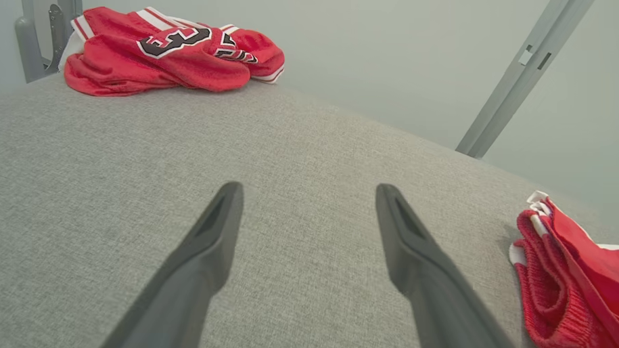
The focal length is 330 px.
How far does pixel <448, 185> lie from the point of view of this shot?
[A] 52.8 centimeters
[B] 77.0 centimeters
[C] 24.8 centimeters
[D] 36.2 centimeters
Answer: D
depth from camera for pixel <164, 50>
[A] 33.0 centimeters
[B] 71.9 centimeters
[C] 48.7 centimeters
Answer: A
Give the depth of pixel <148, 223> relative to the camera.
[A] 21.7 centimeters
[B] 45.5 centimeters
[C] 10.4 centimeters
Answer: A
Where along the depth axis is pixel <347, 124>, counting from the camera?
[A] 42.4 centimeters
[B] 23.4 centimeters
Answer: A
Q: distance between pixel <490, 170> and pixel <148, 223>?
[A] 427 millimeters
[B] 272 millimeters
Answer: A
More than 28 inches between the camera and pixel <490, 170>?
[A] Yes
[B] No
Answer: B
